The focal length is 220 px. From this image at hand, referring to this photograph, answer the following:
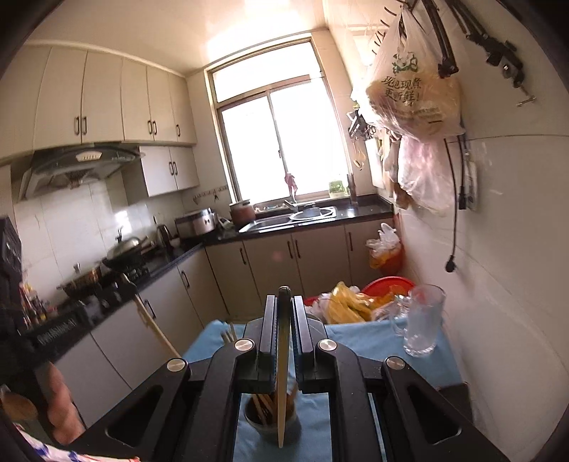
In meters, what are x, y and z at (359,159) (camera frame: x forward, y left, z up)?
(1.587, -0.637, 0.694)

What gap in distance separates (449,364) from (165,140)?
7.055 ft

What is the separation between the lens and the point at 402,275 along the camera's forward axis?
1185 millimetres

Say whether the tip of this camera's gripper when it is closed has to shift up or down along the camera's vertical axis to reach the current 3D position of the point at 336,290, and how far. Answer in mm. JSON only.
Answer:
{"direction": "down", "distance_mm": 147}

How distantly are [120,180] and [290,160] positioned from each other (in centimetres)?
156.4

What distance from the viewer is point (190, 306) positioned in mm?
1448

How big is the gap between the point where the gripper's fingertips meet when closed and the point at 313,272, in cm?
145.3

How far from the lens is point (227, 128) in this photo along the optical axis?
6.501 ft

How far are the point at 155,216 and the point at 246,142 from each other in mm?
1156

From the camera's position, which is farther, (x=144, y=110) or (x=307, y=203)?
(x=307, y=203)

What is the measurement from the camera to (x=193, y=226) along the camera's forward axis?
1.649 m

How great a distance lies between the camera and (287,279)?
1.628 m

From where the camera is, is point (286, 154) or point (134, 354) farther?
point (286, 154)

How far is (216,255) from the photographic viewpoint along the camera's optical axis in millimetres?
1708

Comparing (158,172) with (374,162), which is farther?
(158,172)

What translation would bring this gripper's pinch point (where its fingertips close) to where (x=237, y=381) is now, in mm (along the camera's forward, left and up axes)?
(-66, 16, -10)

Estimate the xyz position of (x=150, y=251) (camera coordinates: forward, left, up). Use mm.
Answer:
(1706, 1163, -48)

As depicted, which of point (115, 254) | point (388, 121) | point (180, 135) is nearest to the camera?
point (388, 121)

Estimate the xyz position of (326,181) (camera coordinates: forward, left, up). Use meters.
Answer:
(1.928, -0.423, 0.597)

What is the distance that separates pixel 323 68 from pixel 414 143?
5.485 ft

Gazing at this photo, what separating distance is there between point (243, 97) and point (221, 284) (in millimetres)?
1825

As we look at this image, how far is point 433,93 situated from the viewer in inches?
11.12

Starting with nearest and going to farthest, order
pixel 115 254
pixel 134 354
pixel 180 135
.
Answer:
pixel 134 354 < pixel 115 254 < pixel 180 135

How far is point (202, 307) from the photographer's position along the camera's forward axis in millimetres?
1575

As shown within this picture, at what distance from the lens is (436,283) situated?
2.224 feet

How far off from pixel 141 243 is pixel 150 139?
840mm

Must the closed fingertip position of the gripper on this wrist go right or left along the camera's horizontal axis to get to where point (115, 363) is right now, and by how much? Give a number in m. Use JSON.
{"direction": "left", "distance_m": 0.844}
